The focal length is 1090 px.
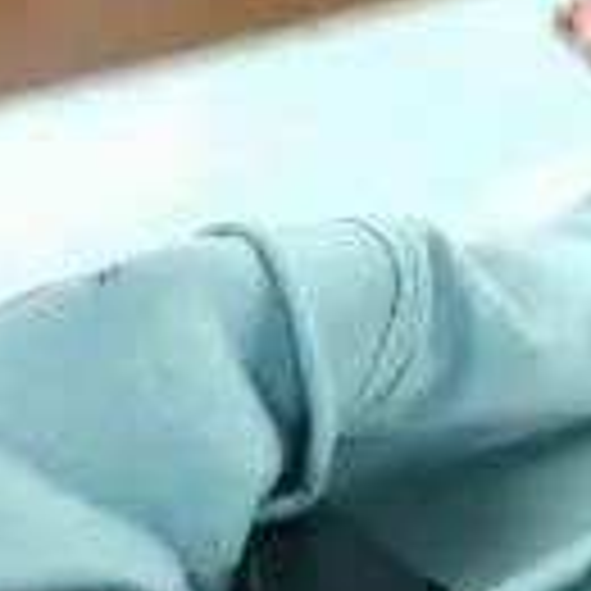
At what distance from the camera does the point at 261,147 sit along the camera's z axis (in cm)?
93.6

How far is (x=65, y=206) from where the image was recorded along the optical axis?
0.828 m

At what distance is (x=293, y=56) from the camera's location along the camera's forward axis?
3.356 ft

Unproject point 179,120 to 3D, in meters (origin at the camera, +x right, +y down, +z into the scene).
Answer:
(-0.098, -0.149, 0.924)

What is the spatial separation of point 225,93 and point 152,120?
0.270ft

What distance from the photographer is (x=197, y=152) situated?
2.980 feet

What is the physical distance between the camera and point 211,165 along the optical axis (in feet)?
2.967

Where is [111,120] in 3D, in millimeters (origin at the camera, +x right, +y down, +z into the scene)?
(-152, -145, 897)

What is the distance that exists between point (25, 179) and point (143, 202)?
0.093 meters

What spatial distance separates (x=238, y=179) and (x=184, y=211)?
0.065 meters

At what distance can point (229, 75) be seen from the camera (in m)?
0.977

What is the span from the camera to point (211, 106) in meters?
0.947

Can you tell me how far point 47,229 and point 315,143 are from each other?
10.55 inches

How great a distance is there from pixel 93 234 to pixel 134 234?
0.106 ft

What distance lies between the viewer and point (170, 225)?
85.2 cm

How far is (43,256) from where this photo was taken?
2.609 feet

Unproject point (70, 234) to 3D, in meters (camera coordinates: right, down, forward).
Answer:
(-0.169, -0.046, 0.815)
